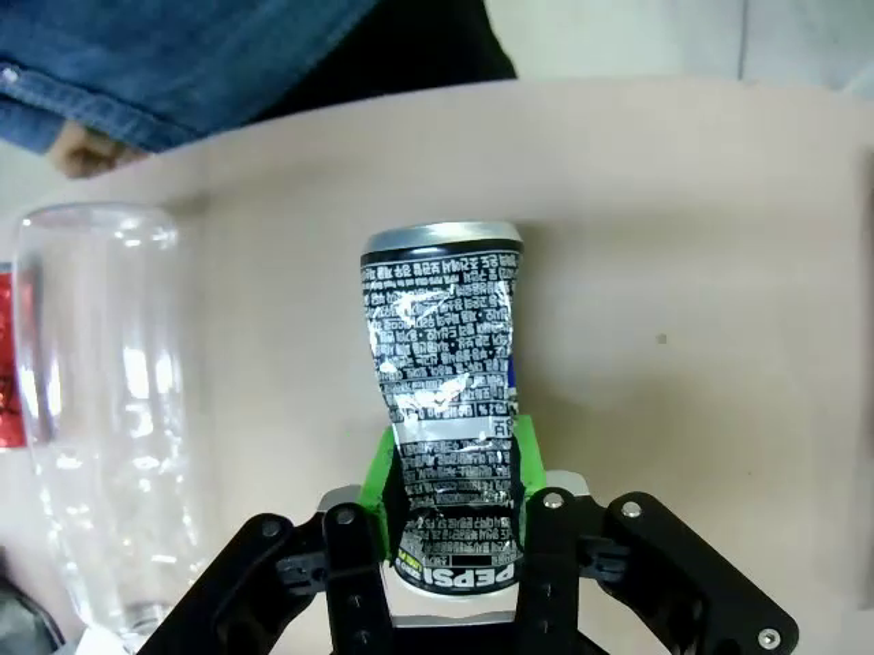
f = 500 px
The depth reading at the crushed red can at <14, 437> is 24.1 cm.
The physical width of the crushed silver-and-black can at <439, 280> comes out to 3.7 cm.
